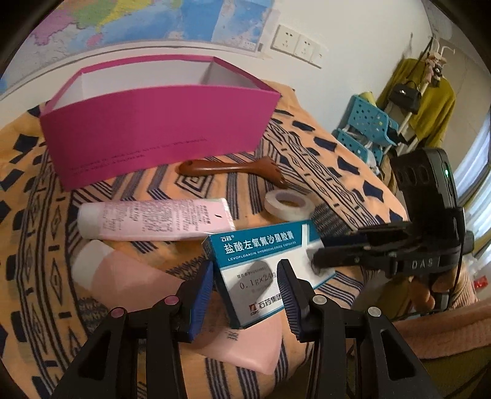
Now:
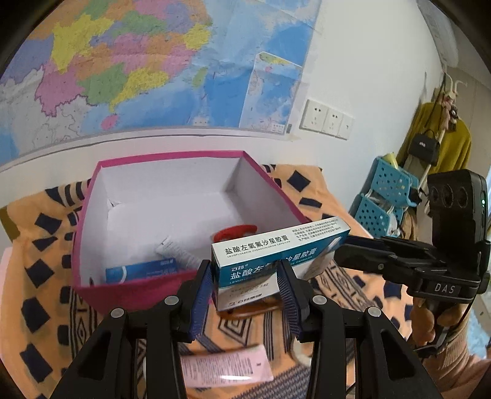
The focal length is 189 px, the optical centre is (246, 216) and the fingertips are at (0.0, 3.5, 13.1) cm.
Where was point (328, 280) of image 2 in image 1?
[300, 162]
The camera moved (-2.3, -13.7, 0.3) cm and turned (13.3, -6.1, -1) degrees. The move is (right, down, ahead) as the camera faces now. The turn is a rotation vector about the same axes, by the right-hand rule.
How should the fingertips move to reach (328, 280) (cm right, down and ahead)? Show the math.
Same point in image 1: (300, 162)
Lens distortion: too large to triangulate
Depth by eye: about 31.0 cm
Right of the camera: about 15.1 cm
Down from the camera: about 11.8 cm
From the fingertips = (right, down, depth) - fingertips = (15.1, 11.8, 31.0) - (0.0, 3.5, 13.1) = (15.1, 8.3, 17.9) cm
Would the fingertips close on that exact spot? no
